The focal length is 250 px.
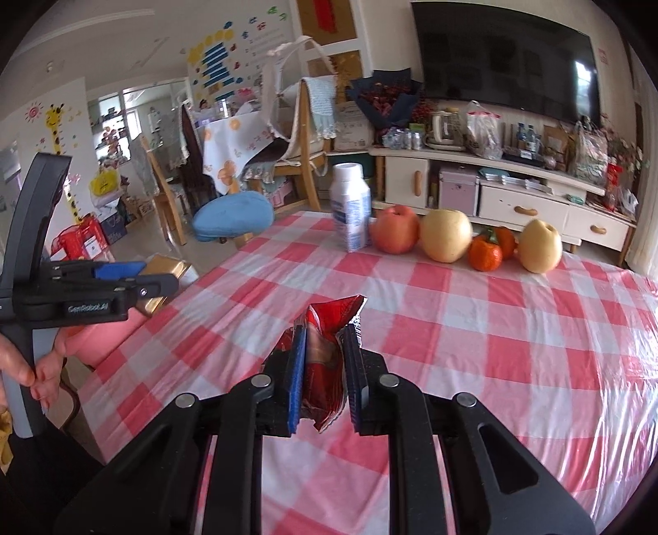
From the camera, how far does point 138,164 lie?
1.351 meters

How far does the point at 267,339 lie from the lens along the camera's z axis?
10.70 inches

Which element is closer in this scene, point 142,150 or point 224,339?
point 224,339

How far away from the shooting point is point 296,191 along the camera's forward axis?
2.050 meters

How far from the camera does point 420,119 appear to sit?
123.8 cm

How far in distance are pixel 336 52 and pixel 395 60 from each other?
1.372 feet

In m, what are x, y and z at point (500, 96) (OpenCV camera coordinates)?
(1.011, -0.994, 0.929)

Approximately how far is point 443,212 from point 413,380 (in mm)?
230

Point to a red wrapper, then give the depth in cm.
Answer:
(327, 342), 11.3 cm

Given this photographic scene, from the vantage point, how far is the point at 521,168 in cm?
93.2

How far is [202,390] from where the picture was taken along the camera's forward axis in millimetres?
217

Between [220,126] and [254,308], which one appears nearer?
[254,308]

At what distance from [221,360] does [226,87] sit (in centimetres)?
254.3

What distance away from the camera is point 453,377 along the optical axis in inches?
7.84

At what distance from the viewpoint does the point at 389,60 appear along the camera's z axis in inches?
45.52

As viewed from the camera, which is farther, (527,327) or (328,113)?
(328,113)

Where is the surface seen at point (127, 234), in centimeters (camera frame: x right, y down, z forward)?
(-244.6, -41.9, 239.0)

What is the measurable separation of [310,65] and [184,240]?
161.0 cm
